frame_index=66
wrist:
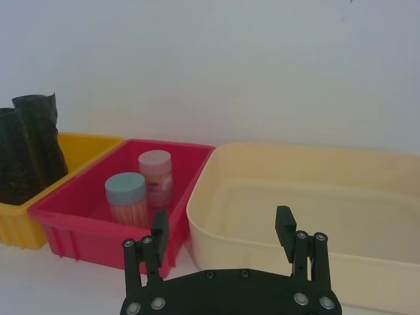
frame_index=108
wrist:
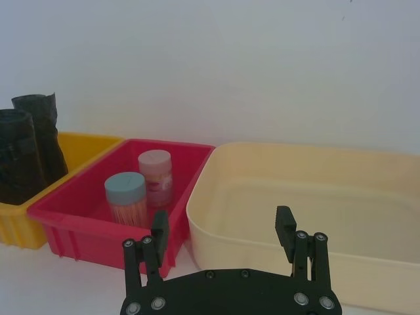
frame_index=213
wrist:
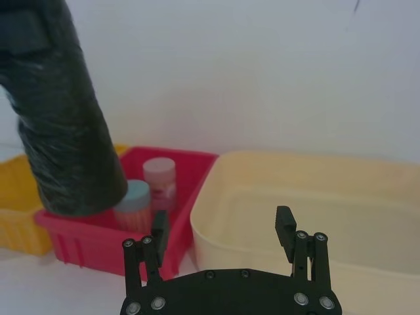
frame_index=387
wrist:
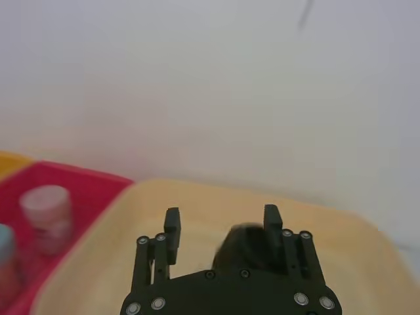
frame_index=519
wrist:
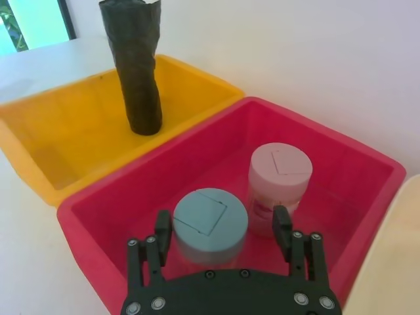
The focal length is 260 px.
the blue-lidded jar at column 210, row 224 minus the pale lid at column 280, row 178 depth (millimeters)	-35
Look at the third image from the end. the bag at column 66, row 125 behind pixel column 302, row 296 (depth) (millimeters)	53
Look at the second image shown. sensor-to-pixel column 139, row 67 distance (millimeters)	521
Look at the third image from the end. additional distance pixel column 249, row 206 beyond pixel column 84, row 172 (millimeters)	269
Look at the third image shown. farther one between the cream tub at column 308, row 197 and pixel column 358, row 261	cream tub at column 308, row 197
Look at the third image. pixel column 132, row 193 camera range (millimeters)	326
